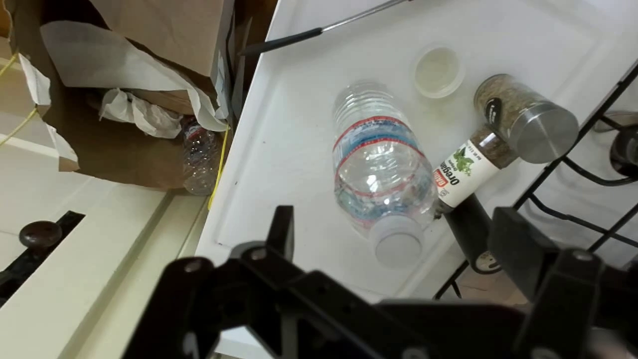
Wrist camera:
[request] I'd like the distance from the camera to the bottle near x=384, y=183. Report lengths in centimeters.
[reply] 20.7 centimeters from the camera.
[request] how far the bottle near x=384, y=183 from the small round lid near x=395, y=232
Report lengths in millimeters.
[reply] They're about 36 millimeters apart.
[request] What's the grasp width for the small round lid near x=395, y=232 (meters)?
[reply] Approximately 0.024 meters.
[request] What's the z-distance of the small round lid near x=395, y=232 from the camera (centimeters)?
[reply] Roughly 18.0 centimeters from the viewpoint.
